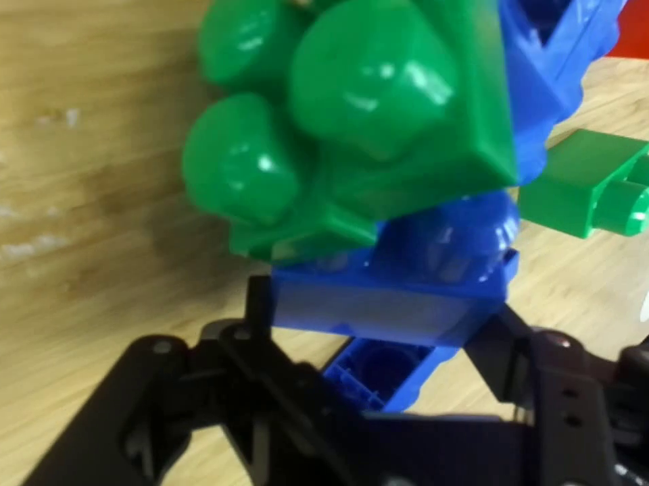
What's the as-the-crow-flies distance from the spot at 460,99 to the spot at 176,371 (centimeters)? 7.7 centimetres
What's the as-the-crow-flies distance from the spot at 449,283 to the spot at 383,353 (centimeters)? 9.5 centimetres
What's the as-the-crow-flies distance from the spot at 321,432 to the spot at 593,360 (centimeters)? 8.2 centimetres
